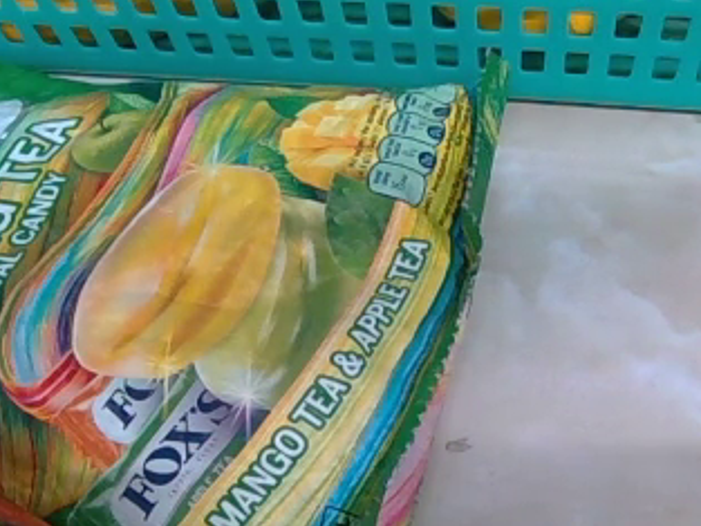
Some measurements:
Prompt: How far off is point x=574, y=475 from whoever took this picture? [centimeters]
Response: 16.5cm

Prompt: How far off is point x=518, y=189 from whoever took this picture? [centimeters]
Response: 21.6cm

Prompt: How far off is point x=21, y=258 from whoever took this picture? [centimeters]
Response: 18.1cm

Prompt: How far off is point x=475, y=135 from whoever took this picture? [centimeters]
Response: 19.3cm

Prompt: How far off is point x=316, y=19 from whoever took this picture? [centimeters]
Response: 21.6cm

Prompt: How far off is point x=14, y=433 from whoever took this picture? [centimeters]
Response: 15.6cm

